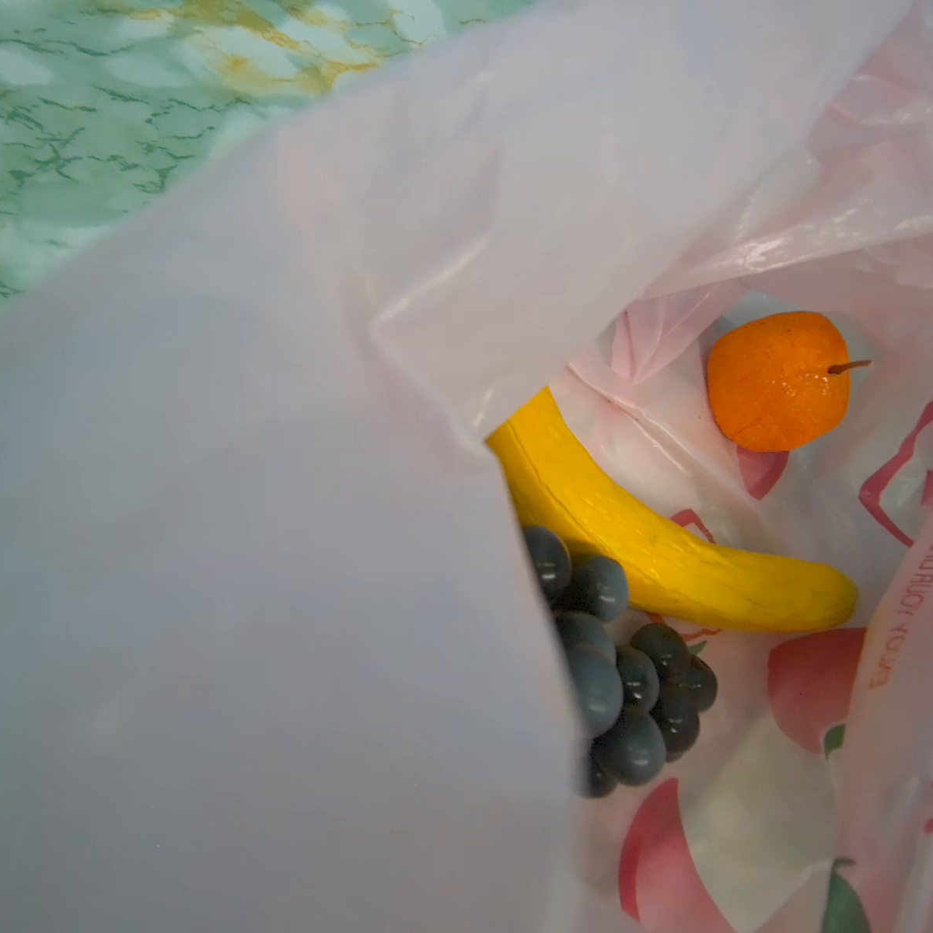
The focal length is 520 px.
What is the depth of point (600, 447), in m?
0.208
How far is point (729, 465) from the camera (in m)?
0.229
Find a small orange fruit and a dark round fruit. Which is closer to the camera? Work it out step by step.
Small orange fruit: at (780, 367), depth ≈ 20.5 cm
Dark round fruit: at (630, 746), depth ≈ 13.8 cm
Compare the depths: 13.8 < 20.5
Answer: dark round fruit
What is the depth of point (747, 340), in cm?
21.5
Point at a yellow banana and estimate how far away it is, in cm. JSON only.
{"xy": [708, 585], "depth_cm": 17.2}
